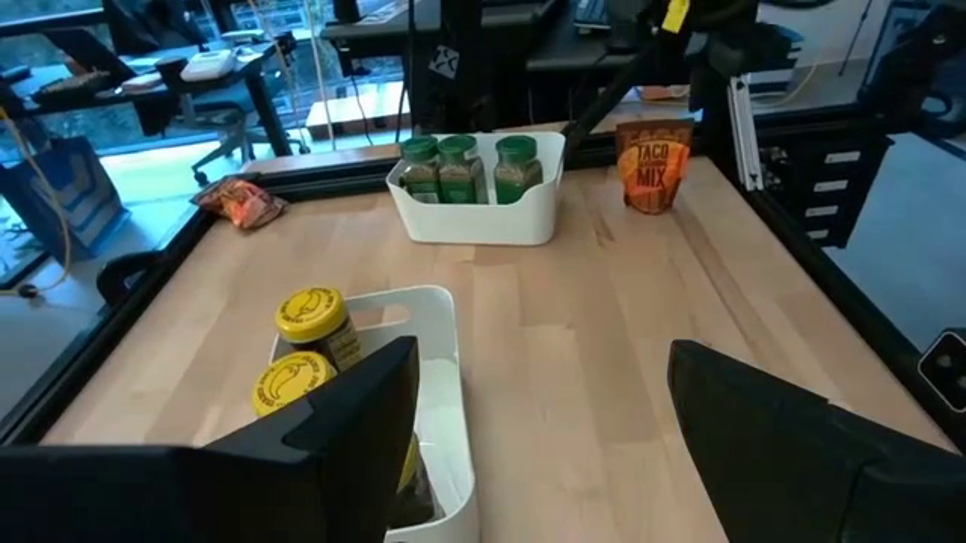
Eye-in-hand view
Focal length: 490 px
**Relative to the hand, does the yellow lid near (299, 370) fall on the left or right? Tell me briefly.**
Left, no doubt.

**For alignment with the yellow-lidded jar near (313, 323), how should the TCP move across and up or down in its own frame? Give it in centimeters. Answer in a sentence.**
The gripper should go 12.9 cm left and 8.8 cm down.

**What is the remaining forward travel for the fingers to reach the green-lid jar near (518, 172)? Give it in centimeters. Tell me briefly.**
43.5 cm.

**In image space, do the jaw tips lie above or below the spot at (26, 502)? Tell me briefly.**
The jaw tips appear above the spot at (26, 502) in the 2D image.

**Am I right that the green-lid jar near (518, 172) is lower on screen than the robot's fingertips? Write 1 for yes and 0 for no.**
0.

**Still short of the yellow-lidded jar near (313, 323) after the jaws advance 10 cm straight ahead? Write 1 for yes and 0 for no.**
1

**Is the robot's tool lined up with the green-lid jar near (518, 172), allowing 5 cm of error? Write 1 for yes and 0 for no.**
1

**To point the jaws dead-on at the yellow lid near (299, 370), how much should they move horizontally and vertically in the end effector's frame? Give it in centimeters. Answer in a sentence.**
To line the gripper up with the yellow lid near (299, 370) in its own frame, it should move 12.5 cm left and 9.9 cm down.

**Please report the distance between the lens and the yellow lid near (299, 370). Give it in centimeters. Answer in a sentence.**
I'd say 29.6 cm.

